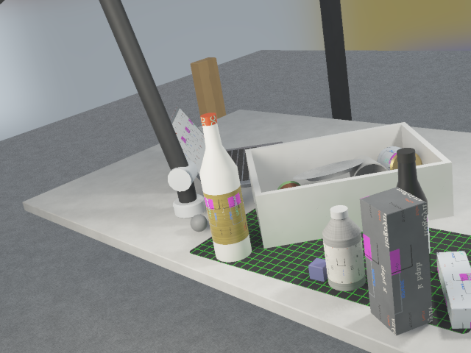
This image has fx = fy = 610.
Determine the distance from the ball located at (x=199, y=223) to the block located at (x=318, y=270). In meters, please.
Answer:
0.36 metres
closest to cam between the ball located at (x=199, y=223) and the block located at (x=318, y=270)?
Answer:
the block
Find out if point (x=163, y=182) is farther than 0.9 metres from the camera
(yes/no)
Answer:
yes
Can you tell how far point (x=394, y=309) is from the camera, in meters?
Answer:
0.91 metres
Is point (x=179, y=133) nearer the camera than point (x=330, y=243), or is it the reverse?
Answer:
point (x=330, y=243)
